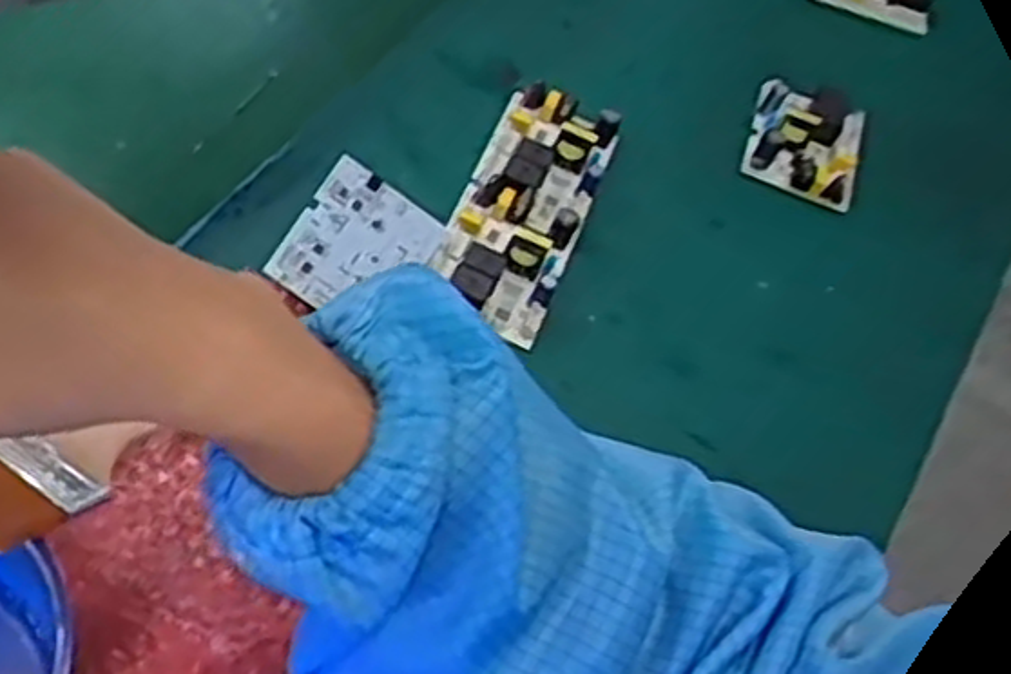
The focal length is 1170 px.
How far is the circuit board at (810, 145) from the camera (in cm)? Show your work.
Endpoints: (749, 127), (861, 156)
True span ≈ 6.5 cm
Span in the image = √((861 − 749)² + (156 − 127)²) = 116 px
Depth = focal length × true span ÷ span in the image = 1170 × 6.5 ÷ 116 = 65.6 cm
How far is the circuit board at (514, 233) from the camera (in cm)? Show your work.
Endpoints: (569, 94), (479, 309)
True span ≈ 12.0 cm
Span in the image = √((569 − 479)² + (309 − 94)²) = 233 px
Depth = focal length × true span ÷ span in the image = 1170 × 12.0 ÷ 233 = 60.3 cm
